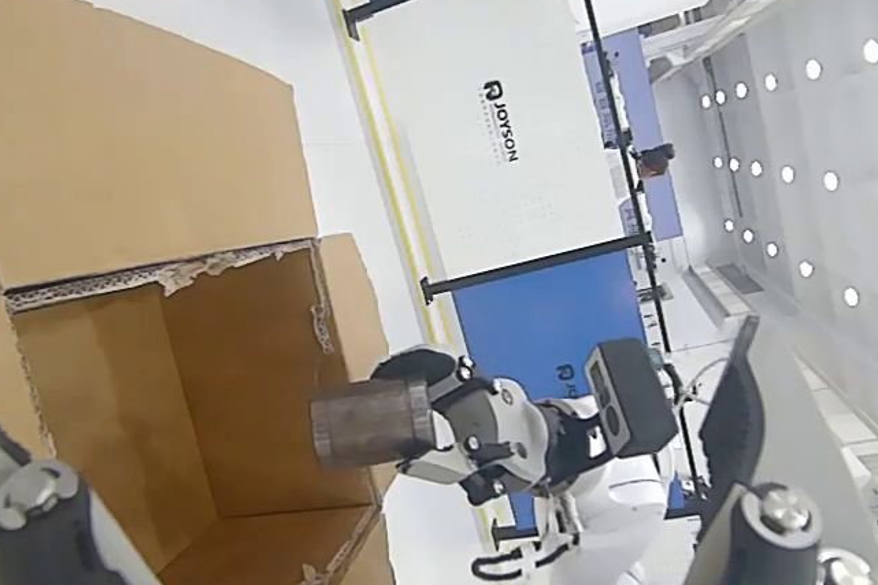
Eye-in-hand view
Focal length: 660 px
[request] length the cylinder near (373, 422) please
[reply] around 7.0 centimeters
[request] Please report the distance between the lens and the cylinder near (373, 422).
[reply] around 37.6 centimeters
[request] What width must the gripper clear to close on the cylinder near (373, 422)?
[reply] around 5.0 centimeters
